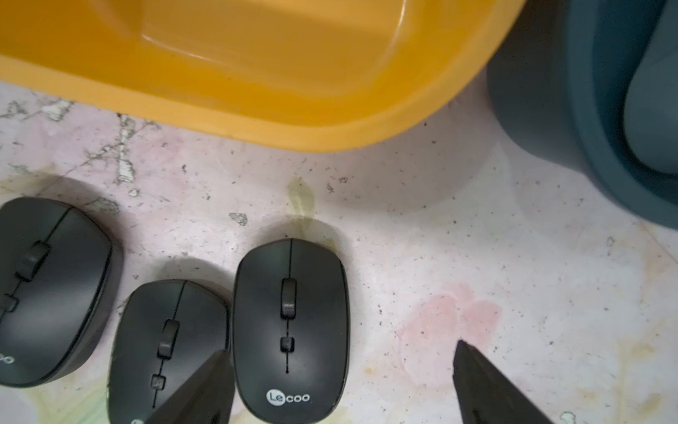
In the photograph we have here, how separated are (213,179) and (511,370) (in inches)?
7.86

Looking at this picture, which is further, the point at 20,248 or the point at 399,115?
the point at 20,248

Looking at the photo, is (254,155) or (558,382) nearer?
(254,155)

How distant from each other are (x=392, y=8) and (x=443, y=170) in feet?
0.23

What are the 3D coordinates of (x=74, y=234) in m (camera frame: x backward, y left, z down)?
(-0.128, 0.121, 0.010)

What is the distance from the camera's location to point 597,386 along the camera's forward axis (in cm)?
17.2

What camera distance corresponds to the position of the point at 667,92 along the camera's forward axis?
0.351 ft

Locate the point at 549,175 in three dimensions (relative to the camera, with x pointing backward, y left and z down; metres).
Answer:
(-0.137, -0.105, -0.017)

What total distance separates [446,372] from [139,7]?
9.12 inches

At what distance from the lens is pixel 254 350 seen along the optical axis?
0.13 meters

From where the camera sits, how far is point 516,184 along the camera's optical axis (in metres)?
0.14

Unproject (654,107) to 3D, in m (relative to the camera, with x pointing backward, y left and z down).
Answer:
(-0.111, -0.129, -0.040)

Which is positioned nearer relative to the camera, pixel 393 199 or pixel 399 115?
pixel 399 115

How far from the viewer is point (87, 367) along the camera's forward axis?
0.556 feet

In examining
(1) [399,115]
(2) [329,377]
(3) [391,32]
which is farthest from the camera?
(2) [329,377]

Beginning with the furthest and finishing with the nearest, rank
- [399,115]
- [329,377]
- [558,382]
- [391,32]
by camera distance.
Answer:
[558,382]
[329,377]
[391,32]
[399,115]

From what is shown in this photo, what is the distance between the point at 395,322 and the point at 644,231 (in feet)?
0.46

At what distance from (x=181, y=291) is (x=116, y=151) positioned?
71 millimetres

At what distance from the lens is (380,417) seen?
0.586 feet

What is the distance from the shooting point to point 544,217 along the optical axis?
0.471 ft

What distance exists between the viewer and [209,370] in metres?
0.08

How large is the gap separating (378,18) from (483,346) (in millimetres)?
172

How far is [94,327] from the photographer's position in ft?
0.47
